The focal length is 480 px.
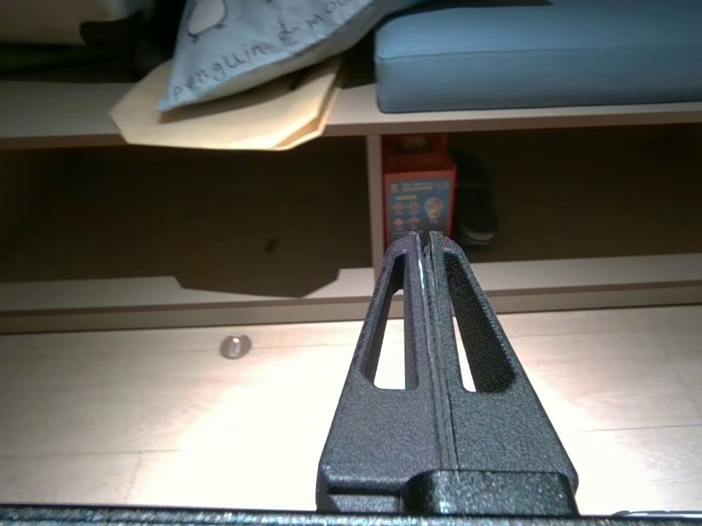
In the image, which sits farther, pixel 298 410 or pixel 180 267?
pixel 180 267

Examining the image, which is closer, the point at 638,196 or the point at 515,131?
the point at 638,196

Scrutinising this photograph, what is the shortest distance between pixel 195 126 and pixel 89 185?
667 millimetres

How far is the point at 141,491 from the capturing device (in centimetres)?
74.8

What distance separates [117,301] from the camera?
36.32 inches

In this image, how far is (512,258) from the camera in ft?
3.047

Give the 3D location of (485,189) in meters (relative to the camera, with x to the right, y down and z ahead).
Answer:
(0.287, -0.156, 0.992)

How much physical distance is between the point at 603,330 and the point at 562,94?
48.1 centimetres

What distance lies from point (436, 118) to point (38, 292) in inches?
32.23

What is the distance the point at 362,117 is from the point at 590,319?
603mm

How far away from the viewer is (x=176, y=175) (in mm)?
1187

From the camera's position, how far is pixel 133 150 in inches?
49.48

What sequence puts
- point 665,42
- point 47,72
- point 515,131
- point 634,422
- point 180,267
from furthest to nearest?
1. point 515,131
2. point 180,267
3. point 47,72
4. point 634,422
5. point 665,42

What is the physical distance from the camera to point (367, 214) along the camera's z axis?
104.4 cm

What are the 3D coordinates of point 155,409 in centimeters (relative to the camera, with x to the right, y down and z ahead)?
(-33.6, 25.4, 84.2)

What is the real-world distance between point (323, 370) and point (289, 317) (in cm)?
12.8

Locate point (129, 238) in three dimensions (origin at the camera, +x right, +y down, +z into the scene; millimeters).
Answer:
(-469, -52, 1044)

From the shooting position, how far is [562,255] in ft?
3.036

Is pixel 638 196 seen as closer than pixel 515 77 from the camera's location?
No

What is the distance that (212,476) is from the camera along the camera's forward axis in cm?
75.7

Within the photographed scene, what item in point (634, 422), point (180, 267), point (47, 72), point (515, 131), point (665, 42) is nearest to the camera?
point (665, 42)

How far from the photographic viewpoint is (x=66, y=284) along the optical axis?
3.149ft

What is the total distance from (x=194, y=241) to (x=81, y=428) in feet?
1.319
